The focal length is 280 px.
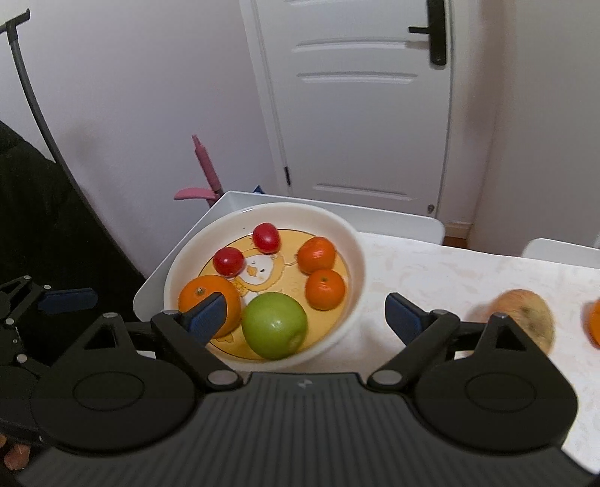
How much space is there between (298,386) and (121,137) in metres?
0.790

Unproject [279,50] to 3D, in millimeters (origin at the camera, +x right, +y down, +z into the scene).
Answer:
(-97, -753, 979)

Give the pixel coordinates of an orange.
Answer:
[594,324]

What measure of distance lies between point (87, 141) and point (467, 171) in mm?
1335

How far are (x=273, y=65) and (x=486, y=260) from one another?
44.23 inches

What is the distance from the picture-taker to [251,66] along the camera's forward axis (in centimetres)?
104.9

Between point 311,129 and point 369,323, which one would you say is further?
point 311,129

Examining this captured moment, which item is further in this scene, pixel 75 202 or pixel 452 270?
pixel 75 202

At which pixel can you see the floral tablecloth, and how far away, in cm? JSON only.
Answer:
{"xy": [431, 270], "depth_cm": 26.5}

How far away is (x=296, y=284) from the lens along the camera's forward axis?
27.2cm

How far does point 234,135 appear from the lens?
106.6cm

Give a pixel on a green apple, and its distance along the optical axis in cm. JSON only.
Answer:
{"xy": [273, 324], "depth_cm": 19.1}

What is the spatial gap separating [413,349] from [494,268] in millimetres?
252

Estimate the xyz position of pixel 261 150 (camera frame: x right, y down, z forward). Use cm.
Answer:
(-19.4, -38.5, 126.6)

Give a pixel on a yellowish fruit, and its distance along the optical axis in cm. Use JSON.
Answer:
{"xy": [525, 318], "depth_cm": 14.5}

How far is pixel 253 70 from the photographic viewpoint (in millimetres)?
1071

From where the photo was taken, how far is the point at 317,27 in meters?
0.865

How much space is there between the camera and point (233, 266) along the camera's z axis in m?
0.276

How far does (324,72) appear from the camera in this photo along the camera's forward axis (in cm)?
99.1

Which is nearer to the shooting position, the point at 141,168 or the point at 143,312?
the point at 143,312

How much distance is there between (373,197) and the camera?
1319 millimetres

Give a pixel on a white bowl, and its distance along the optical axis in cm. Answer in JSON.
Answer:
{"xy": [356, 262], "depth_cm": 26.1}
